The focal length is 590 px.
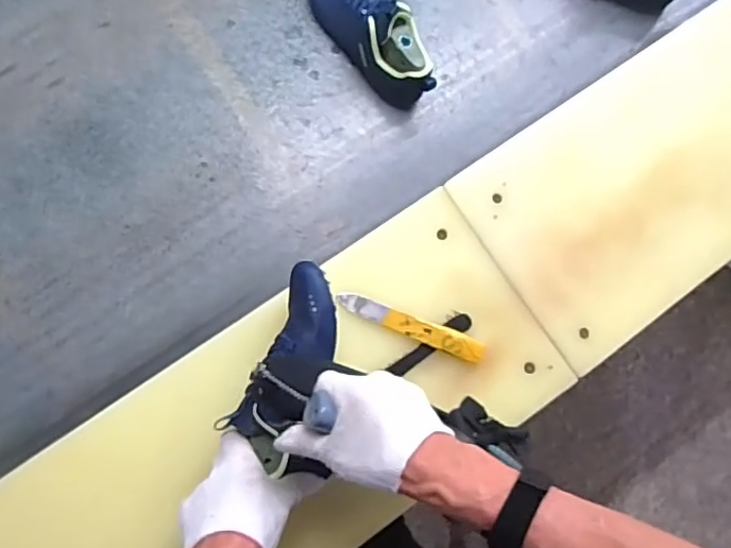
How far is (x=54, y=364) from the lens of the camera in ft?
2.16

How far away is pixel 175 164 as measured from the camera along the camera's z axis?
0.69 meters

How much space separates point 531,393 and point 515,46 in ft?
1.48

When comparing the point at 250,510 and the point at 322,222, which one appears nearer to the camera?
the point at 250,510

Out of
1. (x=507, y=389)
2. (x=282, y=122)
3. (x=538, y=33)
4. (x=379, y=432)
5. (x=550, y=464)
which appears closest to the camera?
(x=379, y=432)

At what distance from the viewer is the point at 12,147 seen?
679mm

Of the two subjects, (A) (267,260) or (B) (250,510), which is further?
(A) (267,260)

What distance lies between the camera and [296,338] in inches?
21.88

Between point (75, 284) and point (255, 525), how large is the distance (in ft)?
1.20

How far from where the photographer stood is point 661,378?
1.45 m

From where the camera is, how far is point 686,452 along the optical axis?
1.44 m

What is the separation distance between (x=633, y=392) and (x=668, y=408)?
0.298ft

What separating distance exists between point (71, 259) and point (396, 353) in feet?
1.26

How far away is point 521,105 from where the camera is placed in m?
0.76

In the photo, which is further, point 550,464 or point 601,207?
point 550,464

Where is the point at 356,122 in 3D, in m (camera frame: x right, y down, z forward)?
(-0.011, -0.188, 0.734)

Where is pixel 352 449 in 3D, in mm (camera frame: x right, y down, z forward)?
(-10, 134, 449)

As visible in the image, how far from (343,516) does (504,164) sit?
42.4 cm

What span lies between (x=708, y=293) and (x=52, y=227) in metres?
1.50

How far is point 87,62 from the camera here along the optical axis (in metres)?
0.70

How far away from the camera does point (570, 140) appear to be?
68.6cm

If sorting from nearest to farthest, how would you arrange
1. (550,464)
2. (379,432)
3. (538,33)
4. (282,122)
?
(379,432) < (282,122) < (538,33) < (550,464)

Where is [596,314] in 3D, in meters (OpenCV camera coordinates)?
(0.263, 0.046, 0.670)
